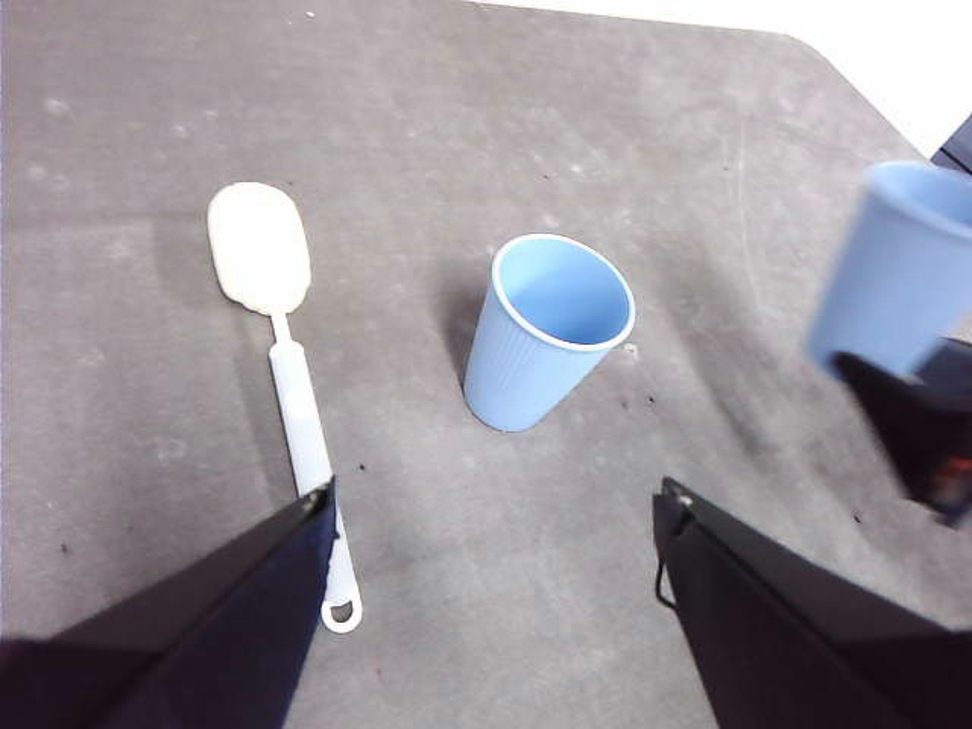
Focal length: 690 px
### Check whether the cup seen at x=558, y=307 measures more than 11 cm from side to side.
No

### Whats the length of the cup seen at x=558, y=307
11.9 cm

